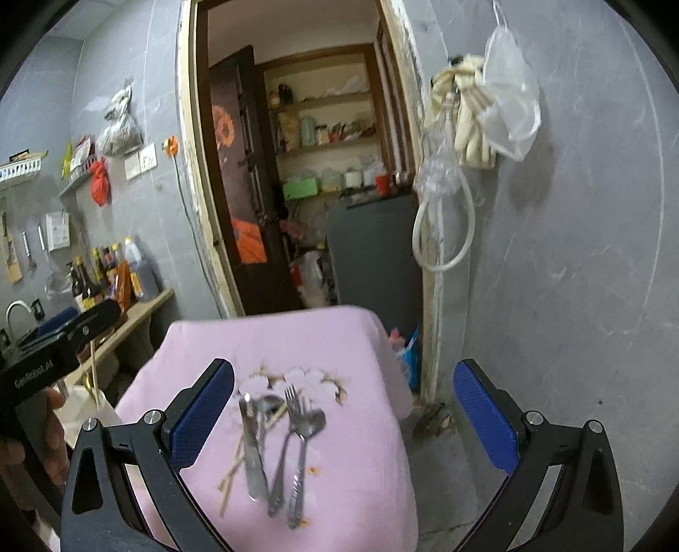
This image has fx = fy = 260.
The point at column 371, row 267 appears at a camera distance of 119.3 centimeters.
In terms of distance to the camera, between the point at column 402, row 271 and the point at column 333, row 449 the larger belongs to the point at column 402, row 271.
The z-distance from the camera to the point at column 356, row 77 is 152.4 centimeters.
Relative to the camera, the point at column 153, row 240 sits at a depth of 78.1 centimeters.
